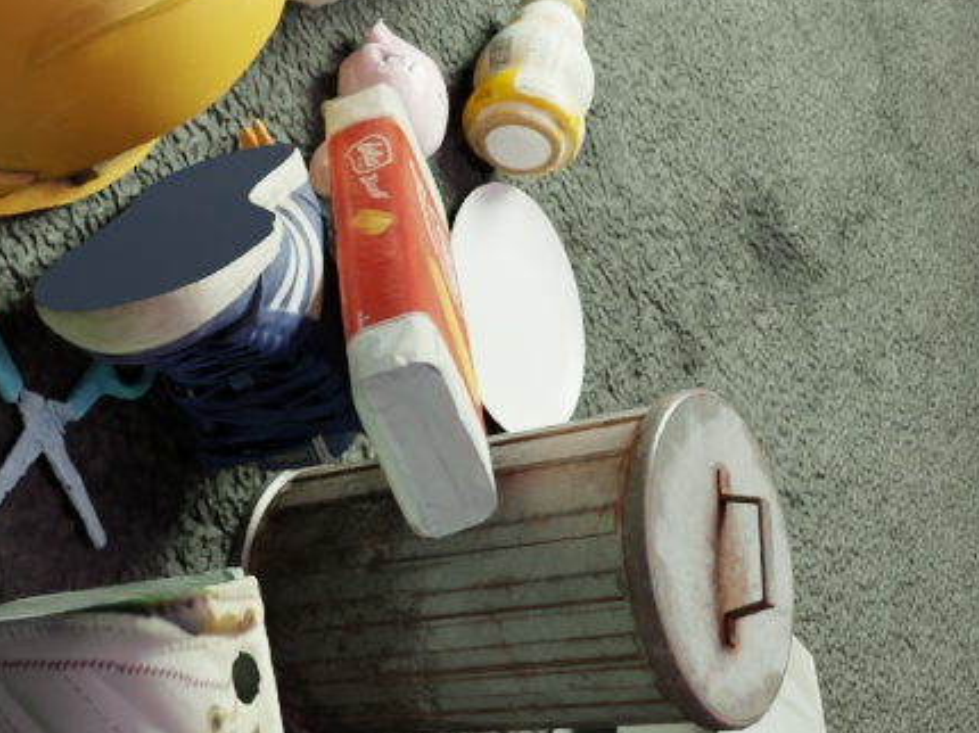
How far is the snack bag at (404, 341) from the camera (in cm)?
82.7
